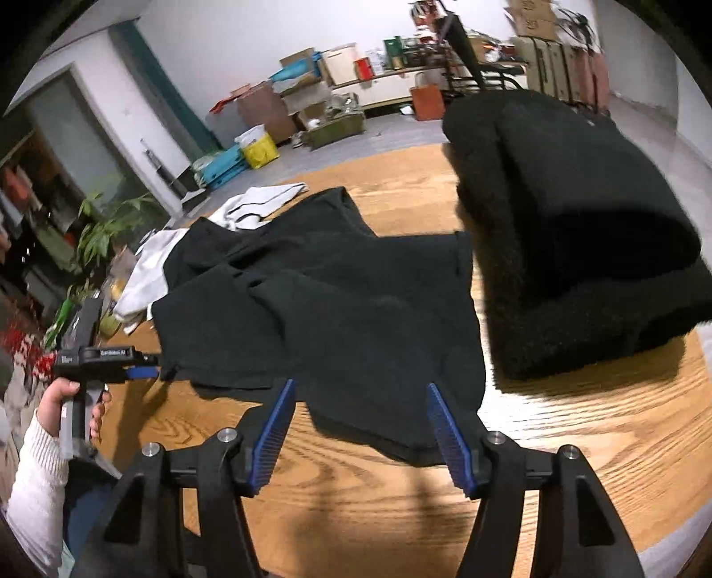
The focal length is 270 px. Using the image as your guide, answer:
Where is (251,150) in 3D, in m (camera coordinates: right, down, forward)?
(-0.870, -1.275, 1.852)

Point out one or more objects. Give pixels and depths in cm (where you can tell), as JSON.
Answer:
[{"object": "black garment", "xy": [329, 302], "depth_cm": 28.4}, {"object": "wooden table", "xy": [616, 437]}]

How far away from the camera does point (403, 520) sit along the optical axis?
164 millimetres

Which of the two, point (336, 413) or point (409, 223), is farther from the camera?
point (409, 223)

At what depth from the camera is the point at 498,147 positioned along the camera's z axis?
24.4 cm

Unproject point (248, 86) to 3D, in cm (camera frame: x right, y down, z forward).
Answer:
(-98.2, -197.0, 172.4)

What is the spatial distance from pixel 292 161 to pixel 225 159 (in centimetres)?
75.9

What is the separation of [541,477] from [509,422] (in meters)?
0.146

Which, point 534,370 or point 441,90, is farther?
point 441,90

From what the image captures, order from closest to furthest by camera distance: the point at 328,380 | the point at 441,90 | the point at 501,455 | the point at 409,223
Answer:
the point at 501,455 → the point at 328,380 → the point at 409,223 → the point at 441,90

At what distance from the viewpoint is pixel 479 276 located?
0.271 m

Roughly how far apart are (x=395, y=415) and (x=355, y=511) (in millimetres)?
91

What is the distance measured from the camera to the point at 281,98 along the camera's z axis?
1723 mm

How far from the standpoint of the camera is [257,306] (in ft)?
1.027

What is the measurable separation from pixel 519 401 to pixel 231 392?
0.296 meters

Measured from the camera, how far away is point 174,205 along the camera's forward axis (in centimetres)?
201.1

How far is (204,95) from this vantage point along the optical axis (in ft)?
5.743

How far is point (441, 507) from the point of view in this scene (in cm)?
16.1
